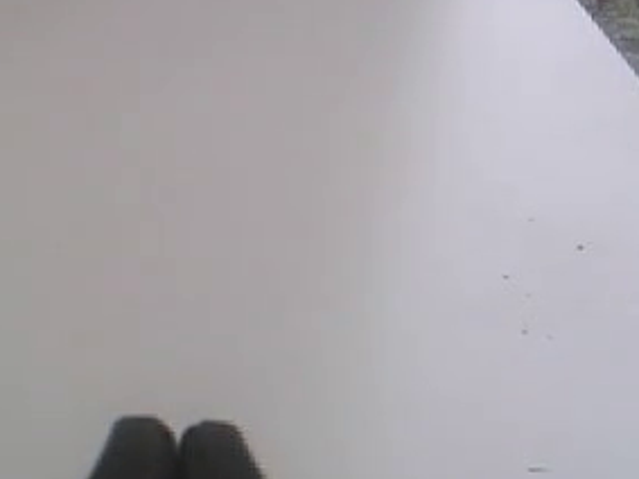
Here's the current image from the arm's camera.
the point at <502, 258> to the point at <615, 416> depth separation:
0.056 metres
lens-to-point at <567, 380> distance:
0.368 metres
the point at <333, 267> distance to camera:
0.397 metres
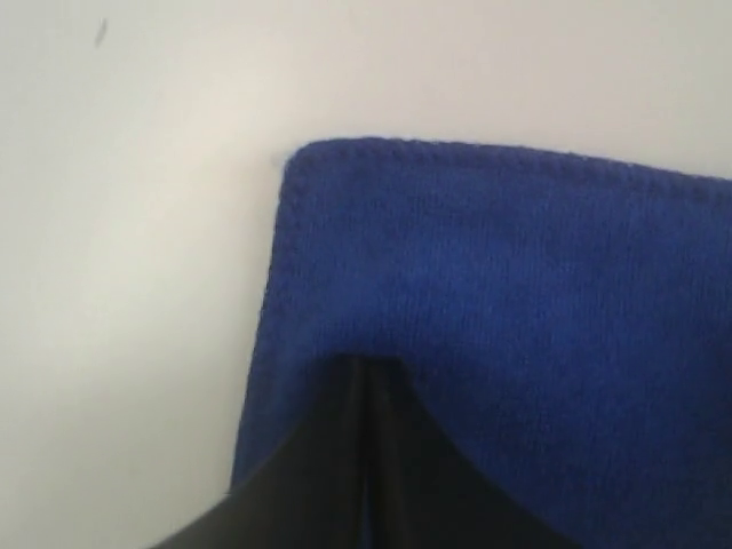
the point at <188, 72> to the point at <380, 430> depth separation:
0.045 metres
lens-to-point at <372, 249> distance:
0.119 metres
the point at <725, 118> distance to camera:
0.120 metres
